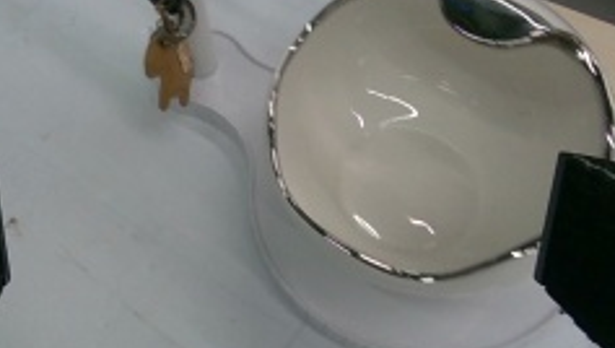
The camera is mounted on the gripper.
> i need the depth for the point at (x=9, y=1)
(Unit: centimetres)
approx. 38.3 cm
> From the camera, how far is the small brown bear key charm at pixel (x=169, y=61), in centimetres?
approx. 28.6 cm
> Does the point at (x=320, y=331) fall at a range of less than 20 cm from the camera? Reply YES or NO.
NO
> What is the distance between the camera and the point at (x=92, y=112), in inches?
approx. 13.2 in
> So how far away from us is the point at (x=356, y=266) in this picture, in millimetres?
approx. 226 mm
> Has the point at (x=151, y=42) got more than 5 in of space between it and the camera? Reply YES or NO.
YES
